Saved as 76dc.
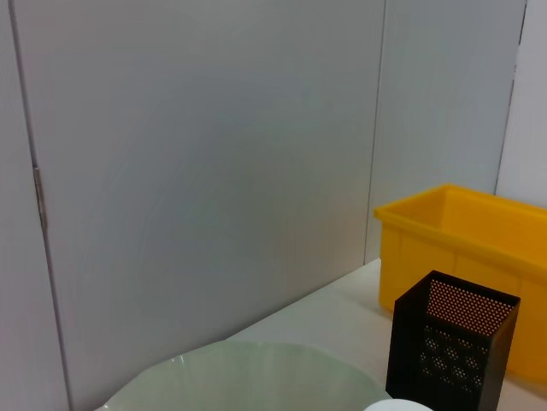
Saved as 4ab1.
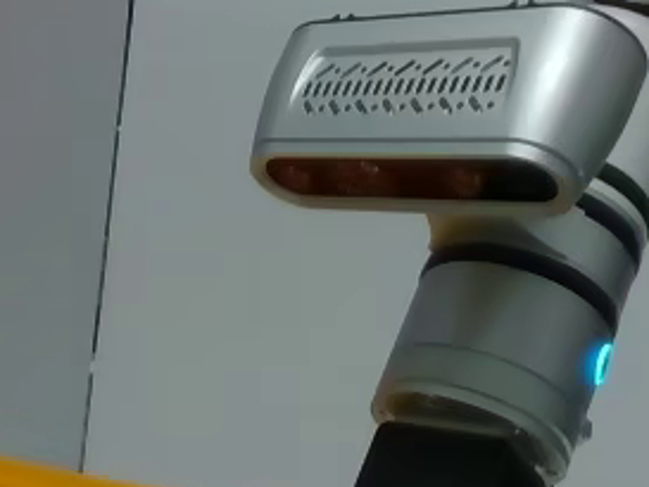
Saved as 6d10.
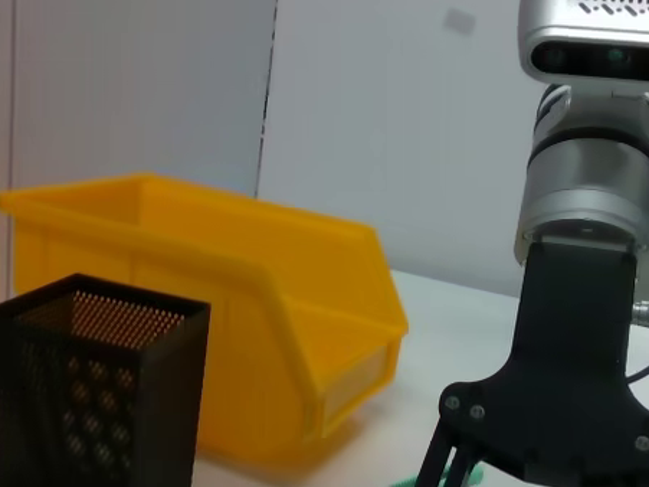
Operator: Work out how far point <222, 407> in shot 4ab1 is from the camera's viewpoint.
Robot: 92.2 cm
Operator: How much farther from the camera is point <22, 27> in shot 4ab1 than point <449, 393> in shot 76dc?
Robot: 43.9 cm
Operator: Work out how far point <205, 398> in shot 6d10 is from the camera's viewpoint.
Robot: 48.4 cm
